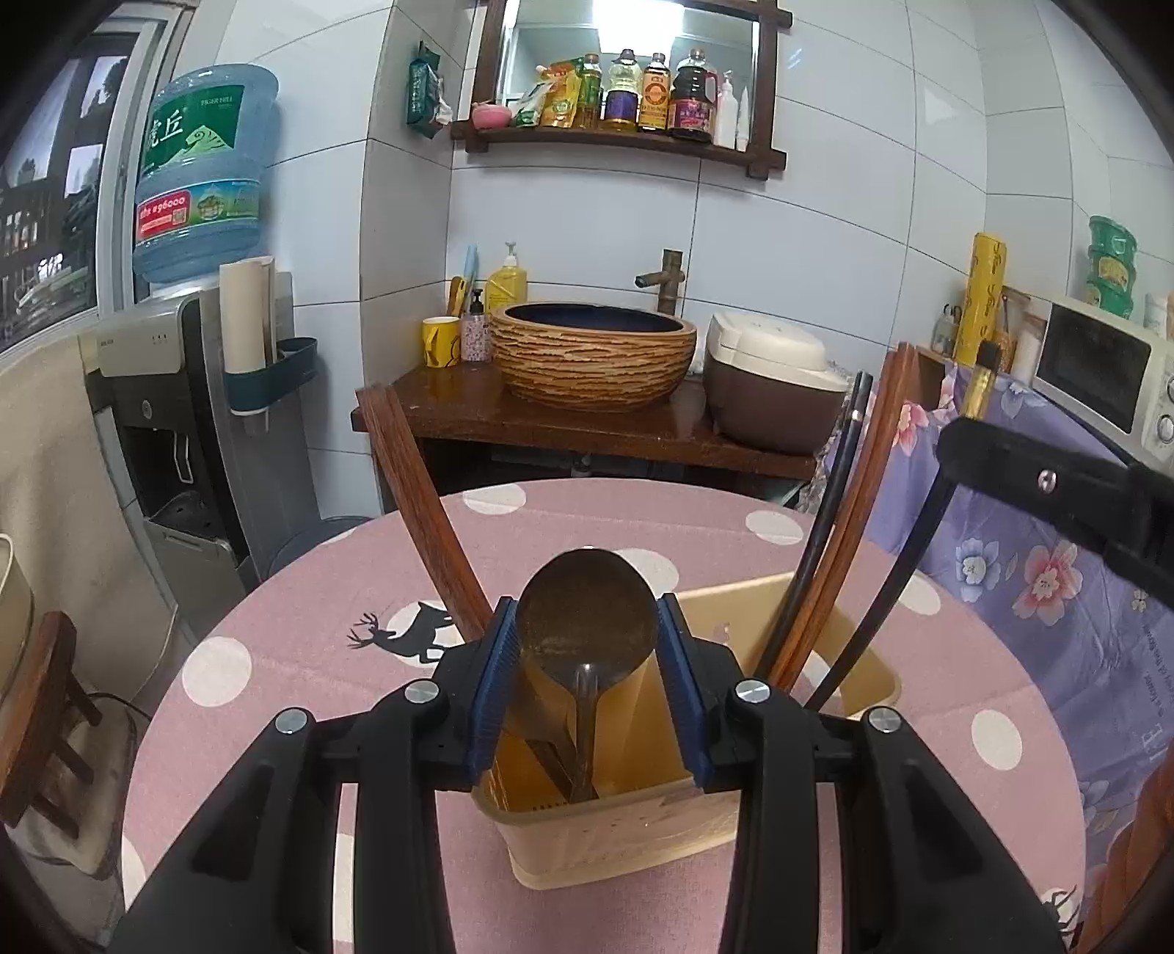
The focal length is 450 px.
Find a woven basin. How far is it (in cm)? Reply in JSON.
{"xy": [556, 352], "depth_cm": 65.6}
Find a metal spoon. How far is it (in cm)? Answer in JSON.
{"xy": [585, 610], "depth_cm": 11.7}
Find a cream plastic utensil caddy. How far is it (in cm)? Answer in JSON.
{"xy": [650, 816], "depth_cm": 10.7}
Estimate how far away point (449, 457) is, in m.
0.830
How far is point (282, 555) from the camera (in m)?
0.711
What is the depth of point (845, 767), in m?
0.062
